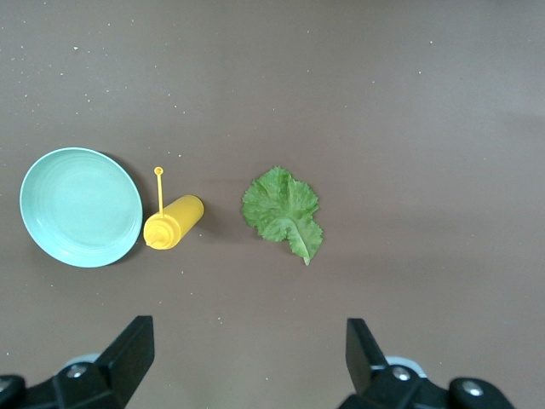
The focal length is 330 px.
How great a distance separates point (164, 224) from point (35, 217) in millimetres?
295

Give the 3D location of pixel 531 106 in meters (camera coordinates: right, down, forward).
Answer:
(0.406, -0.156, 0.515)

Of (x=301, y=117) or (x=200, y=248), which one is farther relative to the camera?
(x=200, y=248)

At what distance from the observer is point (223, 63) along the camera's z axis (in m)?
0.506

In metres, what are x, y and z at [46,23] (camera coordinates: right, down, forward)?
(-0.347, -0.278, 0.497)

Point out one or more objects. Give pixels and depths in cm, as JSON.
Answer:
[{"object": "lettuce", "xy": [283, 212], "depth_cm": 54.3}]

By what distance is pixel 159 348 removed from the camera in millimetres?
607

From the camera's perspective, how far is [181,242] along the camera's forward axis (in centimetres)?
56.5

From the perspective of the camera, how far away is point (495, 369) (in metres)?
0.609

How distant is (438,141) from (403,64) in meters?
0.133

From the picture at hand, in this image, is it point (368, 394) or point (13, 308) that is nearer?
point (368, 394)

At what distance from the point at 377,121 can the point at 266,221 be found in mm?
240

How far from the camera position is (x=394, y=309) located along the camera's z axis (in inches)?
23.08

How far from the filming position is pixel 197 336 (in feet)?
1.973

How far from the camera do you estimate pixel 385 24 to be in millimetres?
493

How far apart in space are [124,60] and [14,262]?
401mm

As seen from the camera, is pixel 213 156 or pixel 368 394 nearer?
pixel 368 394

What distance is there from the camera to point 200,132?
0.527m
